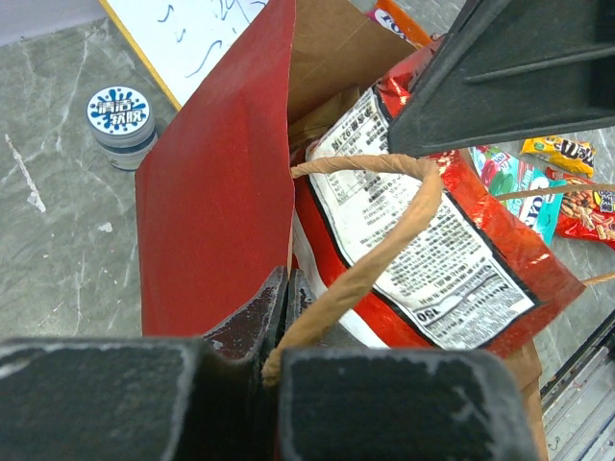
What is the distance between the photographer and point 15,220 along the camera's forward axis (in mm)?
387

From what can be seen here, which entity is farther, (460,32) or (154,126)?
(154,126)

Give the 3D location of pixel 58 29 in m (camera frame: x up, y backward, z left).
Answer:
(0.259, -0.473, 0.315)

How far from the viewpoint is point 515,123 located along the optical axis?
13.8cm

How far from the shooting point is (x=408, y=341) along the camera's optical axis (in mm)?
199

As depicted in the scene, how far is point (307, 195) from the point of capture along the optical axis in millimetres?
190

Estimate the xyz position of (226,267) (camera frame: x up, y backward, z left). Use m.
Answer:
(-0.017, -0.185, 0.039)

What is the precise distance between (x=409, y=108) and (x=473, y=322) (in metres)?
0.11

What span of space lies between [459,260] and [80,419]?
6.54 inches

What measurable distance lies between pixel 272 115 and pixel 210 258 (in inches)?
3.26

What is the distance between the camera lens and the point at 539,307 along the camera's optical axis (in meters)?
0.18

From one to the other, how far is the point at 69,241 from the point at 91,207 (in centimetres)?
4.2

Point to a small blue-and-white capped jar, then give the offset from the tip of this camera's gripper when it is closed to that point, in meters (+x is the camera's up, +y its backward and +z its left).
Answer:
(120, 115), offset (0.137, -0.228, 0.189)

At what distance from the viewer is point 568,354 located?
1.570 feet

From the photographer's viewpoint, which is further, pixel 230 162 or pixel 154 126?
pixel 154 126

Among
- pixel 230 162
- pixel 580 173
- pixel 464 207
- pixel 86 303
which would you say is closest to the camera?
pixel 464 207

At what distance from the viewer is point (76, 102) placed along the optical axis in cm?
44.5

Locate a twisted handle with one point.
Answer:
(384, 241)

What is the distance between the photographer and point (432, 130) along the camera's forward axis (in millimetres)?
140
